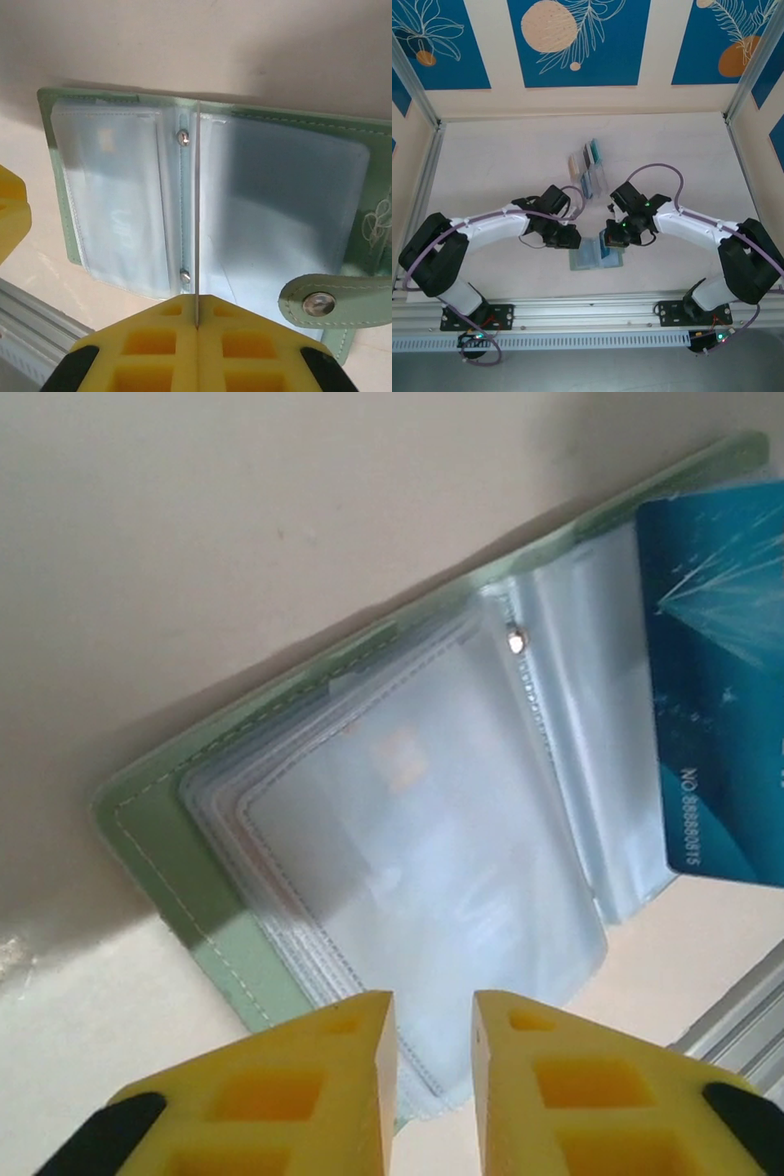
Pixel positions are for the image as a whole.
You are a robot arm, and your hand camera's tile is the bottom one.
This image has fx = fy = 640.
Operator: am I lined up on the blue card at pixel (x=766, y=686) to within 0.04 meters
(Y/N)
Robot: N
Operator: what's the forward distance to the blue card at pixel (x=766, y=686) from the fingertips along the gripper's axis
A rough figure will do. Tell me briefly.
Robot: Roughly 0.05 meters ahead of the tips.
